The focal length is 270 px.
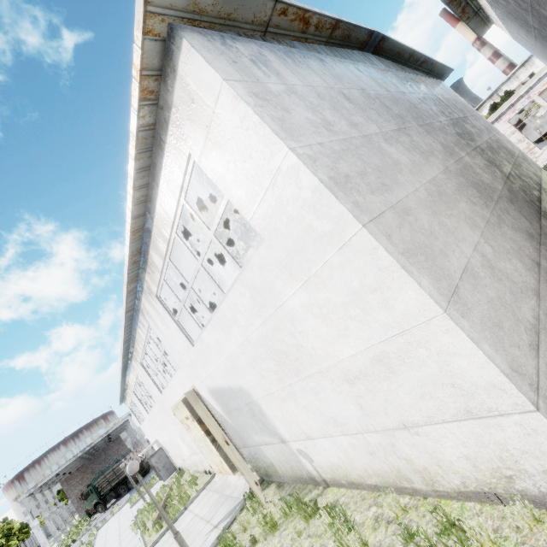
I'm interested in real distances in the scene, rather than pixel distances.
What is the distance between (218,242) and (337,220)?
2768 millimetres

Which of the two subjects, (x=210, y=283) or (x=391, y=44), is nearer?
(x=391, y=44)

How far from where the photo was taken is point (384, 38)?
30.6 ft

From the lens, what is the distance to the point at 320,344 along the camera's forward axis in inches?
184

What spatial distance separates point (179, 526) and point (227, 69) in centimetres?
1585

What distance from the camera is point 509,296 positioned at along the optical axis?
13.3ft

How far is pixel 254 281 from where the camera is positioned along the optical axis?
5141 millimetres

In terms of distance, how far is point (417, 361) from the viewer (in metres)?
3.57

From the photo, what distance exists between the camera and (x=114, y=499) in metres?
38.4

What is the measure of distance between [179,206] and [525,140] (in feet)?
87.2

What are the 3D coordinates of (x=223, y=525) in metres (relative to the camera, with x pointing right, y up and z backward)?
(-1.61, -8.11, -8.81)

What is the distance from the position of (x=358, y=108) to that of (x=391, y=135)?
2.89 feet

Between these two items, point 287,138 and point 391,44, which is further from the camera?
point 391,44

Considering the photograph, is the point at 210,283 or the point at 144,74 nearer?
the point at 144,74

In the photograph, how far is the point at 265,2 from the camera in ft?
16.0

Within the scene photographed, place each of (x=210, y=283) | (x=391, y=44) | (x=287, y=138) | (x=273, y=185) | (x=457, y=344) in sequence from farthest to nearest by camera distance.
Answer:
(x=210, y=283), (x=391, y=44), (x=273, y=185), (x=287, y=138), (x=457, y=344)

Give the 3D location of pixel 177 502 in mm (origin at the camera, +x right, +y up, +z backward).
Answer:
(-5188, -12383, -14758)

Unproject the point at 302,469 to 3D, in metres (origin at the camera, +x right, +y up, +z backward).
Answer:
(0.77, -5.12, -7.14)

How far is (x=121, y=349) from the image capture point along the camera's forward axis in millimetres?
14445

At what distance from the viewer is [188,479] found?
56.7 feet

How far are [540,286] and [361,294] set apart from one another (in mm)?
3692

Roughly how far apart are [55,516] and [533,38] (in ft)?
224

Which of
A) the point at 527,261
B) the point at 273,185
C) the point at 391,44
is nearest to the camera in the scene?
the point at 273,185
